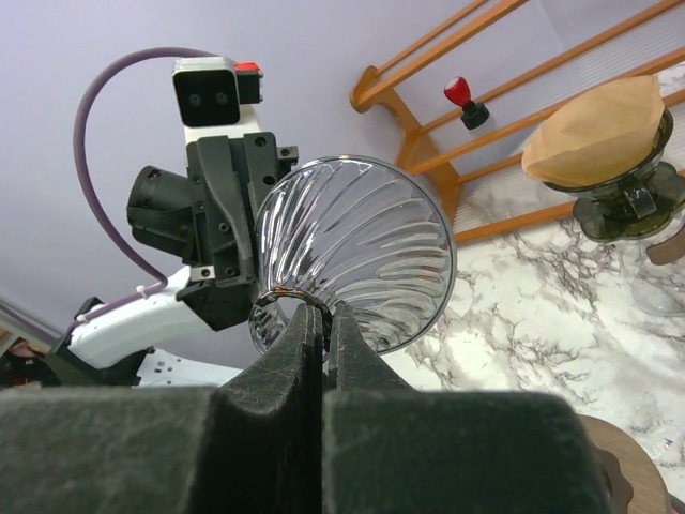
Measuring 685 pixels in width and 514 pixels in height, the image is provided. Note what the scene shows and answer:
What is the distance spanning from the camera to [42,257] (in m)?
0.669

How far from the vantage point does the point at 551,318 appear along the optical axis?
532mm

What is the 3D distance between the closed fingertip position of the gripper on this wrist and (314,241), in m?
0.046

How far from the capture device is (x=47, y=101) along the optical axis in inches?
23.79

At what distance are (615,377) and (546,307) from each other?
0.128 metres

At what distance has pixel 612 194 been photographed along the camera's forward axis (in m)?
0.348

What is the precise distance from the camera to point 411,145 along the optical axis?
761mm

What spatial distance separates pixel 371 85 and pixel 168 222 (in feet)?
1.601

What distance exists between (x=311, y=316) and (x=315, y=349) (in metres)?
0.028

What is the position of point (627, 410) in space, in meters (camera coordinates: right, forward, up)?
(0.279, 0.410, -0.149)

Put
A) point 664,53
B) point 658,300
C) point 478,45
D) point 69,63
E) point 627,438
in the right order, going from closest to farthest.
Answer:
point 627,438
point 658,300
point 664,53
point 69,63
point 478,45

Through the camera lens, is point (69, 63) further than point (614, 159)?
Yes

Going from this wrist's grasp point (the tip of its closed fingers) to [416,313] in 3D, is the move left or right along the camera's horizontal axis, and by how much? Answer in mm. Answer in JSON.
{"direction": "right", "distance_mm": 38}

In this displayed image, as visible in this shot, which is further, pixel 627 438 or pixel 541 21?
pixel 541 21

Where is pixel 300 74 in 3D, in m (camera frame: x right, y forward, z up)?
(-0.077, 0.704, 0.312)

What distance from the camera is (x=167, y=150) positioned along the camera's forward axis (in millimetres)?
674

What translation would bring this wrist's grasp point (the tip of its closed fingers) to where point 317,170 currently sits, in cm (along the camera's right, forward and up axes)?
(-0.8, 5.0, 6.2)

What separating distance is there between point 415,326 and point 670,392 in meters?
0.357

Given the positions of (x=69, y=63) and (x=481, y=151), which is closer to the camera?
(x=69, y=63)

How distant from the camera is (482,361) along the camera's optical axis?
56.5 cm

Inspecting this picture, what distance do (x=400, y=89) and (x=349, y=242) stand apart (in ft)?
2.110

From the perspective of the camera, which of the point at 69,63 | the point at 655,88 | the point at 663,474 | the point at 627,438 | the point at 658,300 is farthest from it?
the point at 69,63

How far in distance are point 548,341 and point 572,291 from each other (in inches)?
2.94

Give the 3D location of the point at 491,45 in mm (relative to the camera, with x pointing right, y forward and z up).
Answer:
(267, 761, 393)

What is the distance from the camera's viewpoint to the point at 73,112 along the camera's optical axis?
0.619 meters

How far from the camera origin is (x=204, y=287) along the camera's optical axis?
395 mm

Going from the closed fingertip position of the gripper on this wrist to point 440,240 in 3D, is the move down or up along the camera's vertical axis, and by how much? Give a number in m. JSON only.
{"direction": "up", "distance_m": 0.028}
